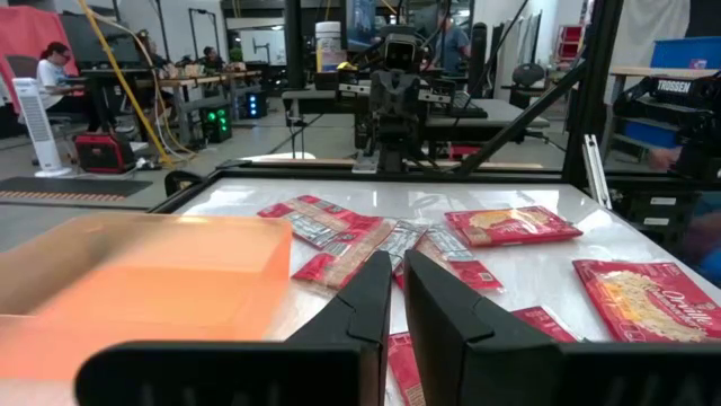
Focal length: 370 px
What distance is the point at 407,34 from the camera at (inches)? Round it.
around 24 in
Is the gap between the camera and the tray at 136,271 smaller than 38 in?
yes
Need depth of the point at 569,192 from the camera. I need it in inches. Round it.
around 27 in
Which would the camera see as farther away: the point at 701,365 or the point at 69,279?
the point at 69,279
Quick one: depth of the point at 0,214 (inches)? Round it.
around 109 in
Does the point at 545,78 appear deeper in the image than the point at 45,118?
yes
